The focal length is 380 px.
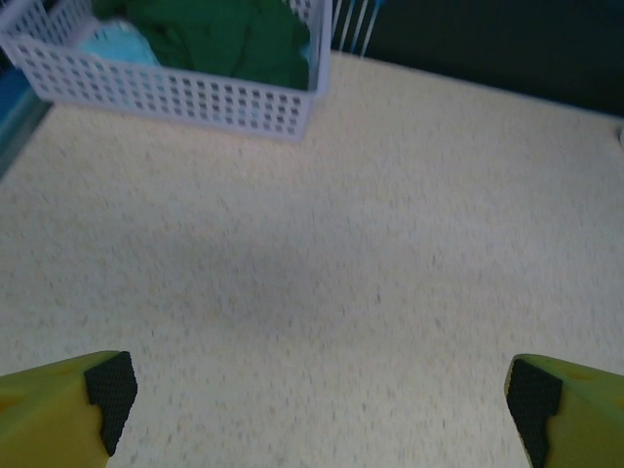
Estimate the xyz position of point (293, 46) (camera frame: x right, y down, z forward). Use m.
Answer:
(-0.024, -0.250, 0.504)

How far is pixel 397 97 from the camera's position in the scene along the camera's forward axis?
0.559m

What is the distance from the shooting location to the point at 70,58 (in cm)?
38.5

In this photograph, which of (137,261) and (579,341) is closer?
(137,261)

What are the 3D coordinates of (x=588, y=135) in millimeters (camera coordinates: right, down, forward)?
(442, -158, 601)

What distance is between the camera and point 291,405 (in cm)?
31.6

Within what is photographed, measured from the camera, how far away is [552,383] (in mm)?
76

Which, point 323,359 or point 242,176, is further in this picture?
point 242,176

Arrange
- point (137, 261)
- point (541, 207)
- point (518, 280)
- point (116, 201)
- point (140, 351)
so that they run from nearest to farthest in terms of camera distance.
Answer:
1. point (140, 351)
2. point (137, 261)
3. point (116, 201)
4. point (518, 280)
5. point (541, 207)

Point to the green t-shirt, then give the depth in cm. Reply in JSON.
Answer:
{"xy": [224, 39], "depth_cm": 43.9}

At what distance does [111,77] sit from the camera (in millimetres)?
401

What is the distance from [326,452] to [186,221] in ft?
0.820

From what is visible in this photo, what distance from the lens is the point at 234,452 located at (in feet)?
0.955

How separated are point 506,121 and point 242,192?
428 millimetres

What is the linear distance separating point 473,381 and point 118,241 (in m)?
0.364

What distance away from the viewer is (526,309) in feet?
1.335

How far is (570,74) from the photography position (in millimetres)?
612

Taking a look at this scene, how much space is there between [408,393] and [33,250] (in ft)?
1.199
